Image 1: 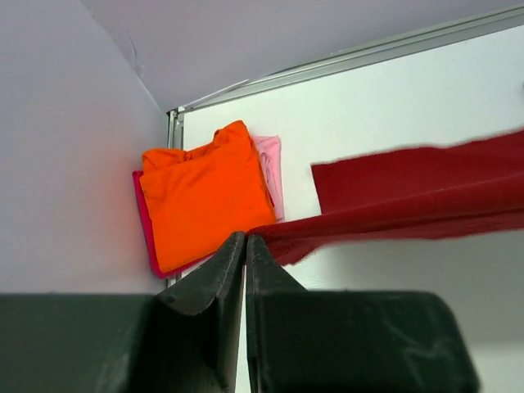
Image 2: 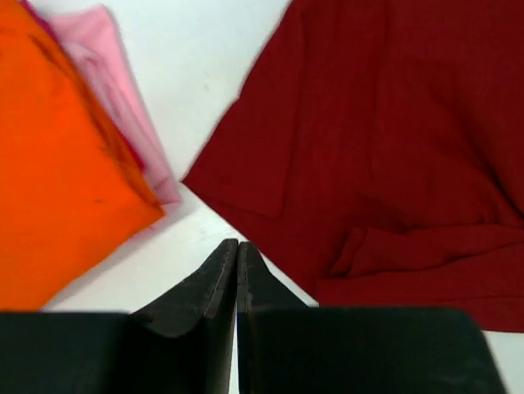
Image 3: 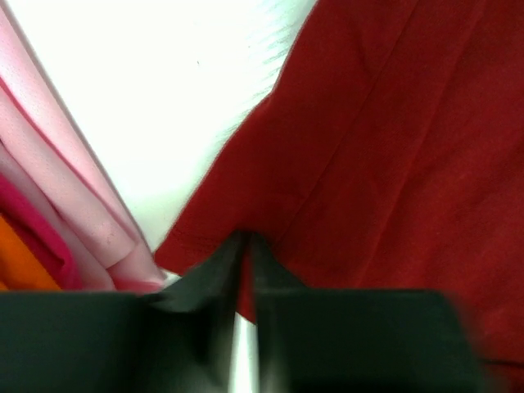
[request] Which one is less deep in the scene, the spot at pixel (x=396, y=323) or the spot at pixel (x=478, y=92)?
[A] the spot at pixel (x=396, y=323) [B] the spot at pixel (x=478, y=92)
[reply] A
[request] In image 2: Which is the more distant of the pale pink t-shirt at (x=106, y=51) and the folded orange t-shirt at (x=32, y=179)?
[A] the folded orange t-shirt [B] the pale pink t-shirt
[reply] B
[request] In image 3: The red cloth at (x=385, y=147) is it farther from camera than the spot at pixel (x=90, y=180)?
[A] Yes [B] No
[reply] B
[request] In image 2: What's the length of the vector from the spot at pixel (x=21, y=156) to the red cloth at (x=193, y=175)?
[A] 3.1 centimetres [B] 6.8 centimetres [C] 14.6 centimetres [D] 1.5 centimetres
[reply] C
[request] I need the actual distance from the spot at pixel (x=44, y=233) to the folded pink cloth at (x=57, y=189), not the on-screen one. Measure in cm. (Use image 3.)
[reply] 2.0 centimetres
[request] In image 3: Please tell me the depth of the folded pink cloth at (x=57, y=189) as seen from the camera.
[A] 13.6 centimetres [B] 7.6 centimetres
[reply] A
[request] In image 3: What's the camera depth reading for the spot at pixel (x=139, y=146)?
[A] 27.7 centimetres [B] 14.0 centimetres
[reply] B
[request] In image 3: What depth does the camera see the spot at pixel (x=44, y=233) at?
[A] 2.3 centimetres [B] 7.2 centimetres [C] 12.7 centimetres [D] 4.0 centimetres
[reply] C
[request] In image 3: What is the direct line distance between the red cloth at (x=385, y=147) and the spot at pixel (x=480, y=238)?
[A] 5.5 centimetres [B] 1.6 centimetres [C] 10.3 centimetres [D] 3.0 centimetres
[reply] A
